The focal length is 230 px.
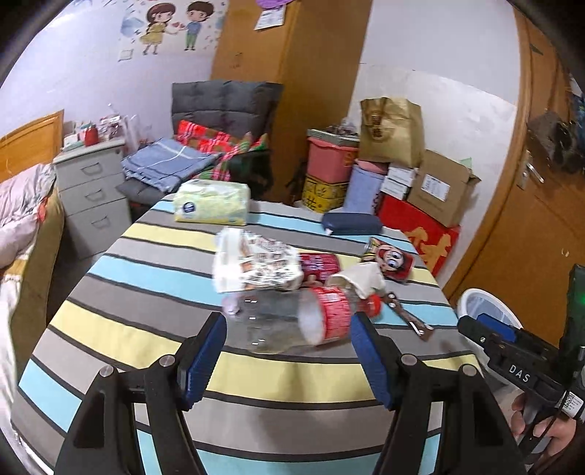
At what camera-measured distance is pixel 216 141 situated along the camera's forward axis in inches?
29.85

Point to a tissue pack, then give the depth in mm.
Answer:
(212, 205), 357 mm

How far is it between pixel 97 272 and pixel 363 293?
0.35 m

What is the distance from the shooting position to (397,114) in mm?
705

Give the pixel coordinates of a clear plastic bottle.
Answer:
[289,322]

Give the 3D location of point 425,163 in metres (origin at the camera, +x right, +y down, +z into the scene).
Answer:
(0.576, -0.390, 0.768)

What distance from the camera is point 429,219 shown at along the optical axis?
823 mm

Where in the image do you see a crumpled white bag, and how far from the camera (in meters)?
[256,263], 0.207 meters

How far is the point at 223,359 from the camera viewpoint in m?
0.19

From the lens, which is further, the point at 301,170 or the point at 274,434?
the point at 301,170

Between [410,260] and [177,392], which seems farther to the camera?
[410,260]

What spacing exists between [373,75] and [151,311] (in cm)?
141.4

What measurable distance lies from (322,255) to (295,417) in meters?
0.19

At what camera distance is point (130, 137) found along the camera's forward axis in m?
0.88

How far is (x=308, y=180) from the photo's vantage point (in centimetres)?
113.0

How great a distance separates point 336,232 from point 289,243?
0.11 meters

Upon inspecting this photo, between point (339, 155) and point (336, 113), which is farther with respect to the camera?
point (336, 113)

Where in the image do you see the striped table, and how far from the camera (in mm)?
(278, 380), 184 mm

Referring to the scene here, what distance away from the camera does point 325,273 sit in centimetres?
26.5

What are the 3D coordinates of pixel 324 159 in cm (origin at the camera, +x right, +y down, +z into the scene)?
(16.6, -46.5, 100.1)

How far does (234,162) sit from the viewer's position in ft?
1.96

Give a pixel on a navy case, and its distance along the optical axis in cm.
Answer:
(351, 223), 43.7 cm

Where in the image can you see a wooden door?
(530, 227)
